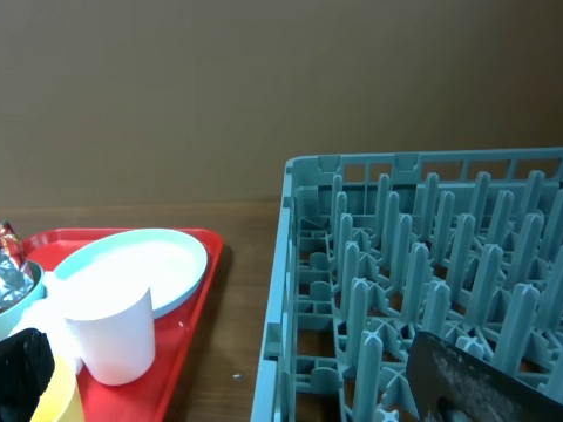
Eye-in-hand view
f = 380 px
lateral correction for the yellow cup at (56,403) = left
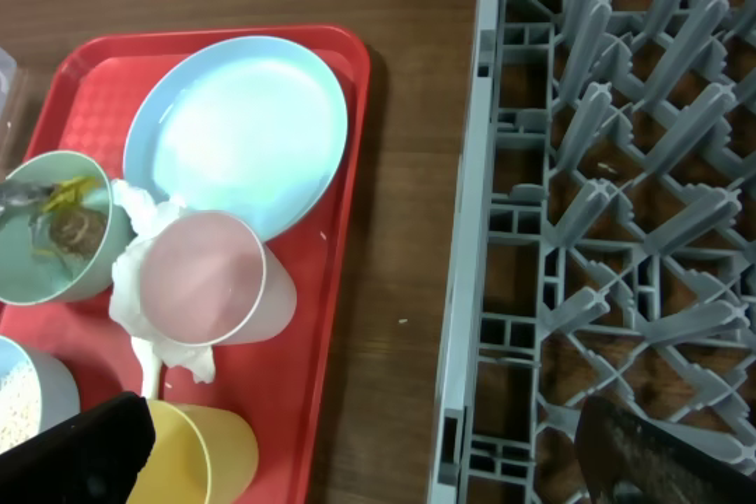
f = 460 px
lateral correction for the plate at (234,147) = left
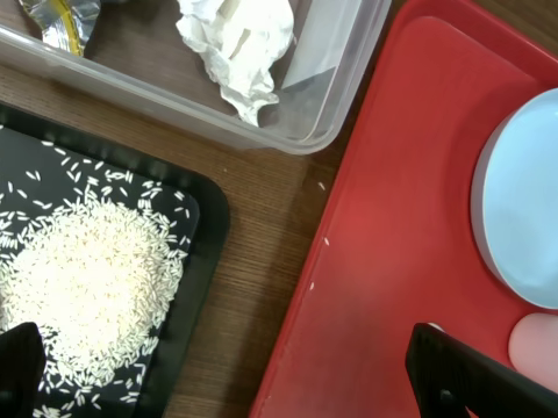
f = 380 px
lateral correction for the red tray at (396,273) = right
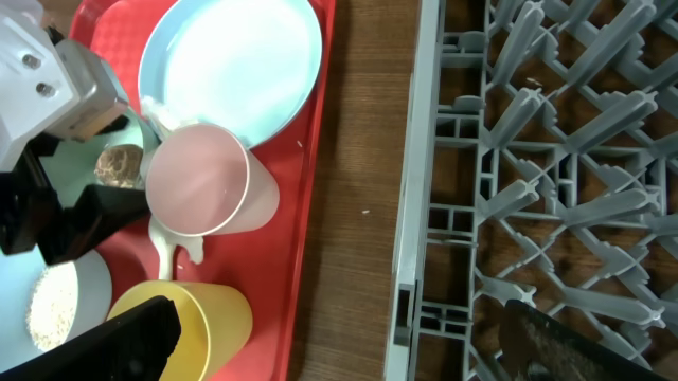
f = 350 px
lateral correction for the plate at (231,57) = left
